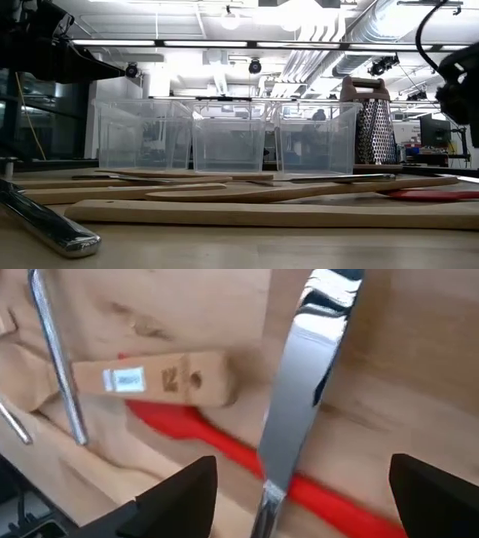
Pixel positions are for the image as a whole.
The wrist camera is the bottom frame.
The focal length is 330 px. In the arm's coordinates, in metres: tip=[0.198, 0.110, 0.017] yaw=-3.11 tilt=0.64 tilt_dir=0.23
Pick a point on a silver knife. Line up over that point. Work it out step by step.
Silver knife: pixel (292, 400)
Where the gripper would land: (351, 427)
Error right in the picture ≈ -0.021 m
Error up in the picture ≈ 0.011 m
Picture right, in the arm's axes = (cos(yaw), sin(yaw)) = (cos(-3.11), sin(-3.11)) = (-1.000, -0.032)
Picture up, in the arm's axes = (-sin(yaw), cos(yaw)) = (0.032, -1.000)
Move = error right × picture right + error up × picture up = -0.021 × (-1.000, -0.032) + 0.011 × (0.032, -1.000) = (0.021, -0.010) m
Goal = tip + move = (0.198, 0.110) + (0.021, -0.010) = (0.219, 0.100) m
Distance to move = √(0.021² + (-0.010)²) = 0.023 m
Already lined up (within 0.02 m)? 0.023 ≥ 0.02, so no
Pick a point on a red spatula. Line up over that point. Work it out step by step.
Red spatula: pixel (342, 512)
Where the gripper would land: (351, 427)
Error right in the picture ≈ 0.003 m
Error up in the picture ≈ -0.040 m
Picture right, in the arm's axes = (cos(yaw), sin(yaw)) = (cos(-3.11), sin(-3.11)) = (-1.000, -0.032)
Picture up, in the arm's axes = (-sin(yaw), cos(yaw)) = (0.032, -1.000)
Move = error right × picture right + error up × picture up = 0.003 × (-1.000, -0.032) + (-0.040) × (0.032, -1.000) = (-0.004, 0.040) m
Goal = tip + move = (0.198, 0.110) + (-0.004, 0.040) = (0.194, 0.150) m
Distance to move = √((-0.004)² + 0.040²) = 0.040 m
Already lined up (within 0.02 m)? 0.040 ≥ 0.02, so no
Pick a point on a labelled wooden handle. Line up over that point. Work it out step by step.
Labelled wooden handle: pixel (157, 379)
Where the gripper would land: (351, 427)
Error right in the picture ≈ -0.097 m
Error up in the picture ≈ 0.004 m
Picture right, in the arm's axes = (cos(yaw), sin(yaw)) = (cos(-3.11), sin(-3.11)) = (-1.000, -0.032)
Picture up, in the arm's axes = (-sin(yaw), cos(yaw)) = (0.032, -1.000)
Move = error right × picture right + error up × picture up = -0.097 × (-1.000, -0.032) + 0.004 × (0.032, -1.000) = (0.097, -0.001) m
Goal = tip + move = (0.198, 0.110) + (0.097, -0.001) = (0.295, 0.109) m
Distance to move = √(0.097² + (-0.001)²) = 0.097 m
Already lined up (within 0.02 m)? 0.097 ≥ 0.02, so no
